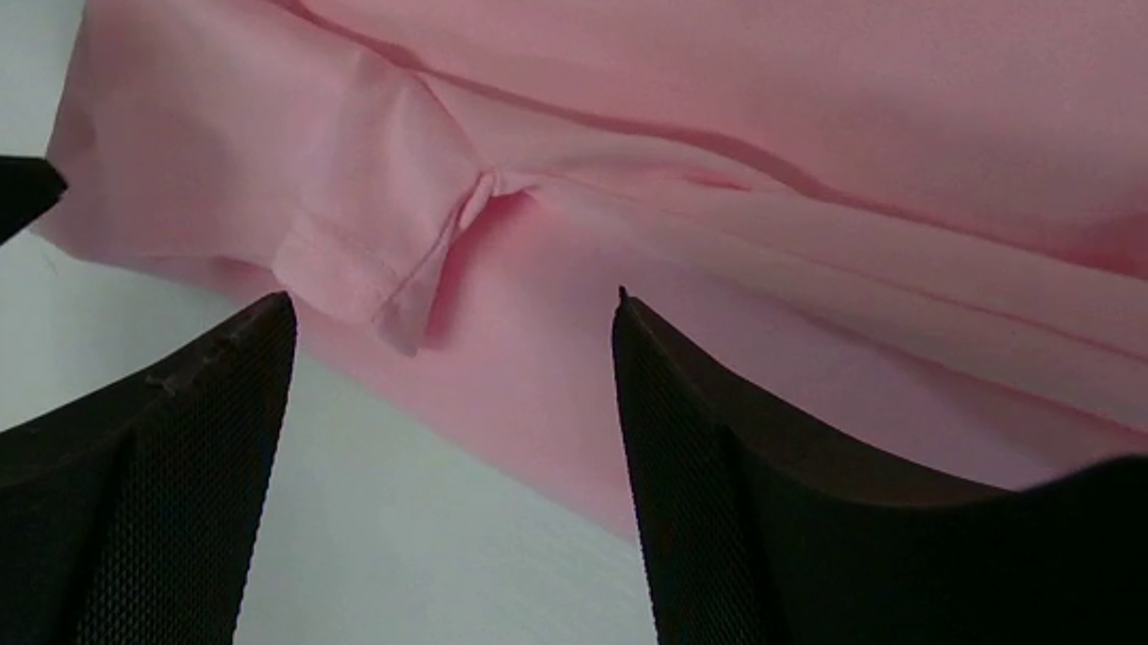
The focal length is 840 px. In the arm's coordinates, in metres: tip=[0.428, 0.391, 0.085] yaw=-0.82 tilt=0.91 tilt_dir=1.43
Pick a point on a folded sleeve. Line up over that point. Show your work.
Folded sleeve: pixel (316, 182)
Where the gripper would land: (610, 250)
Gap right in the picture ~ -0.075 m
Gap up in the picture ~ 0.010 m
Picture right, in the arm's axes = (cos(yaw), sin(yaw)) = (cos(-0.82), sin(-0.82)) = (0.682, -0.731)
Picture up, in the arm's axes = (-sin(yaw), cos(yaw)) = (0.731, 0.682)
Move = gap right * picture right + gap up * picture up = -0.075 * (0.682, -0.731) + 0.010 * (0.731, 0.682) = (-0.044, 0.062) m
New position = tip + move = (0.428, 0.391) + (-0.044, 0.062) = (0.384, 0.453) m
Distance to move = sqrt((-0.044)**2 + 0.062**2) = 0.076 m
Already lined up (within 0.02 m)? 0.076 >= 0.02, so no
